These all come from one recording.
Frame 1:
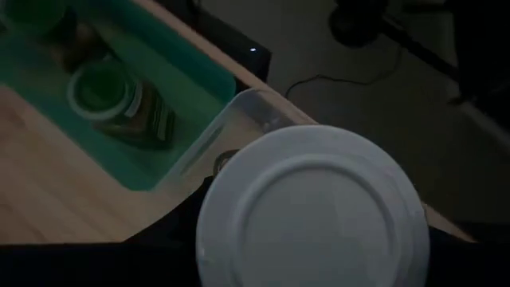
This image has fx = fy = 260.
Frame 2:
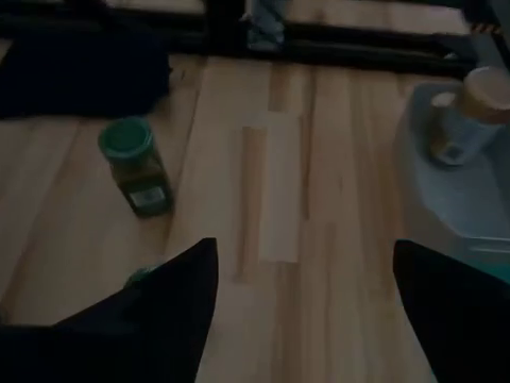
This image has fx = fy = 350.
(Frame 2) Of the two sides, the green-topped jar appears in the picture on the left.
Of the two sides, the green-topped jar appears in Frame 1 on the left.
